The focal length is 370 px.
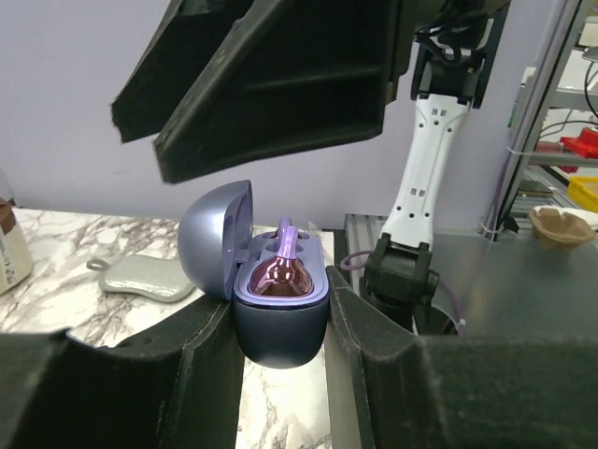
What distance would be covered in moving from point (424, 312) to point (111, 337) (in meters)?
0.454

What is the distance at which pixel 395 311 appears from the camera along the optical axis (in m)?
0.487

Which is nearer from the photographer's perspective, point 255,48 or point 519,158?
point 255,48

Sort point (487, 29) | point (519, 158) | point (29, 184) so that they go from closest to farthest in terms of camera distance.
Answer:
point (487, 29), point (519, 158), point (29, 184)

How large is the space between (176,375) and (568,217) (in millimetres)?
886

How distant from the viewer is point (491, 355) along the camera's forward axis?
3.3cm

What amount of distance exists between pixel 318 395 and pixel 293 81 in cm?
40.3

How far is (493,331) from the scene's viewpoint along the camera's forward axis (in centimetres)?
53.4

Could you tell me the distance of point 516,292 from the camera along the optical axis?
0.610m

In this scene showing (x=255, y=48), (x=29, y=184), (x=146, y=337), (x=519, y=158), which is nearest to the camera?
(x=146, y=337)

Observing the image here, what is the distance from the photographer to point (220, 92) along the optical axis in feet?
0.360

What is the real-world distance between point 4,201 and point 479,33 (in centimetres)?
68.0

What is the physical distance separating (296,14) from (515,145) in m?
0.670

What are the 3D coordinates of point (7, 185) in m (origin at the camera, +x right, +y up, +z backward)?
(-0.645, 0.095, -0.792)

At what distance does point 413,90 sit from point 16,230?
60.9 cm

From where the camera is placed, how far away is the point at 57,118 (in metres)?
0.707

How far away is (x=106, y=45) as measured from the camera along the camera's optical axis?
2.067ft

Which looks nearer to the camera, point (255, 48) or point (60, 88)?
point (255, 48)

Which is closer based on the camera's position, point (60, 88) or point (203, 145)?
point (203, 145)

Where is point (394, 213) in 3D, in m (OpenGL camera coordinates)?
(0.115, 0.019, -0.453)

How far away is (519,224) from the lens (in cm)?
79.8

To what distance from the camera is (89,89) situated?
0.673 meters

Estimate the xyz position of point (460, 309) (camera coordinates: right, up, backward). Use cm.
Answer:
(24.8, -12.5, -56.8)
